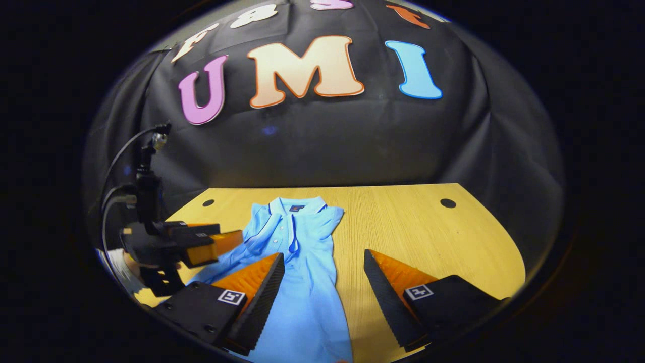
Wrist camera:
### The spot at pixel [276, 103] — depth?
42.5 centimeters

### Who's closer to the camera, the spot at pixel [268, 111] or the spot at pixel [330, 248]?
the spot at pixel [330, 248]

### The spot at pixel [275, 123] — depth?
45.6 centimeters

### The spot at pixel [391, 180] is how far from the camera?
52.4 centimeters

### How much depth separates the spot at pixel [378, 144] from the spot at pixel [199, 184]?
11.7 centimeters

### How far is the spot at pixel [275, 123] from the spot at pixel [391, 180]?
44.1 centimeters

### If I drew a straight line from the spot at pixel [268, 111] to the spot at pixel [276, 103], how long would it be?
3.9 centimeters

